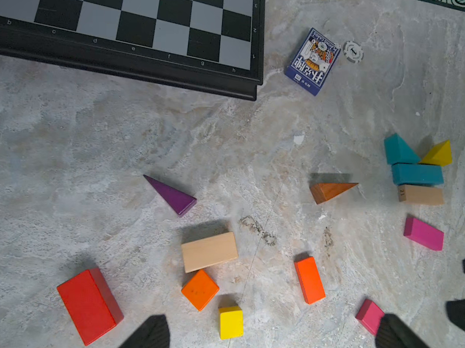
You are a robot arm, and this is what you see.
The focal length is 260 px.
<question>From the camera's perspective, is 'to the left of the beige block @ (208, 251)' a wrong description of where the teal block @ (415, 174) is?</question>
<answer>Yes</answer>
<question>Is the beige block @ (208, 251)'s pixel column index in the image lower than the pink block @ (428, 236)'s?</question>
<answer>Yes</answer>
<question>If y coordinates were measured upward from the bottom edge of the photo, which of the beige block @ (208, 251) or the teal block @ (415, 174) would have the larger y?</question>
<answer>The teal block</answer>
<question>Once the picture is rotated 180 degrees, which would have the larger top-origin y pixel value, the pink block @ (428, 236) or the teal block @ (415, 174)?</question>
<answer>The teal block</answer>
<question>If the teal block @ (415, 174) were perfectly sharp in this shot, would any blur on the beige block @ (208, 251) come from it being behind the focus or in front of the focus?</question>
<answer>In front of the focus</answer>
